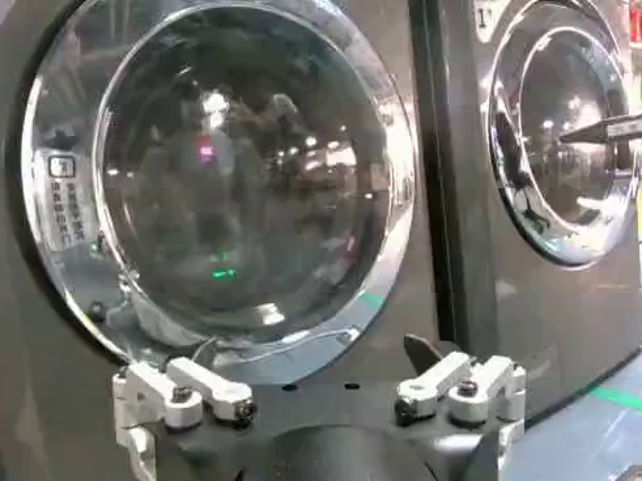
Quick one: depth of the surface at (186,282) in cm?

Its depth is about 55.9 cm.

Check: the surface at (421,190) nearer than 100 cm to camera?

yes

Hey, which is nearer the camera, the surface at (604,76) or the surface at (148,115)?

Looks like the surface at (148,115).

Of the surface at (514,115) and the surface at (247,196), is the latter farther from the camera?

no

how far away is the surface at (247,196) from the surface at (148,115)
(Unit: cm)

That's roughly 16.7 cm.

